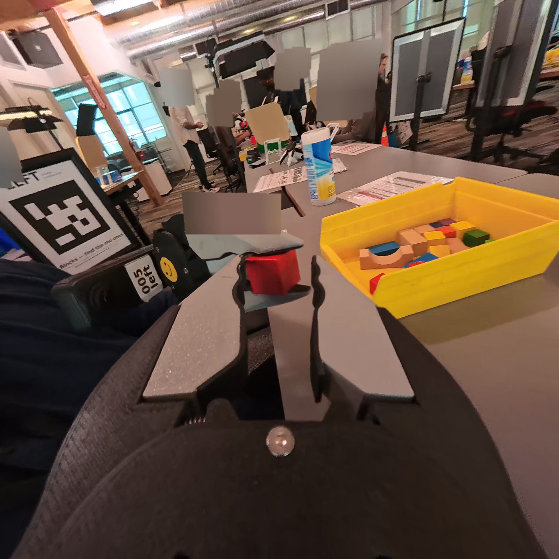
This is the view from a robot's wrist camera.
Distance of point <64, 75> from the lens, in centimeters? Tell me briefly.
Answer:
In camera coordinates, point <64, 75> has a depth of 422.8 cm.
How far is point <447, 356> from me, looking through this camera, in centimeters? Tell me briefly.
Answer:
The z-distance from the camera to point <447, 356> is 29.1 cm.
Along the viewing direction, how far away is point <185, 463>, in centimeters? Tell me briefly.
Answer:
In camera coordinates, point <185, 463> has a depth of 4.6 cm.
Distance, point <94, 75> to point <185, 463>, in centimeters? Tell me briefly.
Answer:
distance from point <94, 75> to point <185, 463> is roughly 566.4 cm
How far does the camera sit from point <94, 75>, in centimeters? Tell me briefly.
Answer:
Looking through the camera, point <94, 75> is about 368.3 cm away.
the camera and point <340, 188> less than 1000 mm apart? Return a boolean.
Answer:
true
